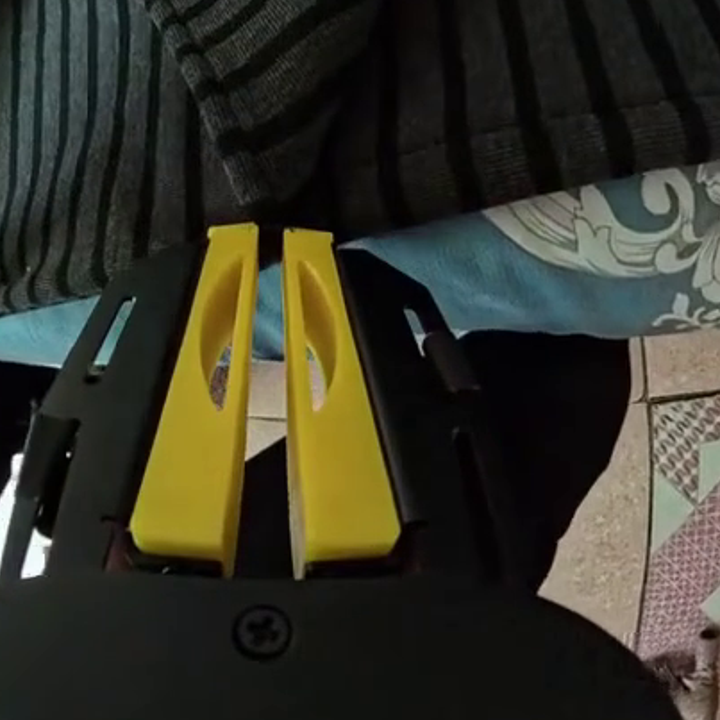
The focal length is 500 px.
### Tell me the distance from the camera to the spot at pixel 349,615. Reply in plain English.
About 5.5 cm from the camera.

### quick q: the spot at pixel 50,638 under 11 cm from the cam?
Yes.

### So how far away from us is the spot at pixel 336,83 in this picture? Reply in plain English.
19.8 cm from the camera.

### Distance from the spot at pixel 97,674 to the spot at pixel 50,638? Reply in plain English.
My estimate is 0.7 cm.

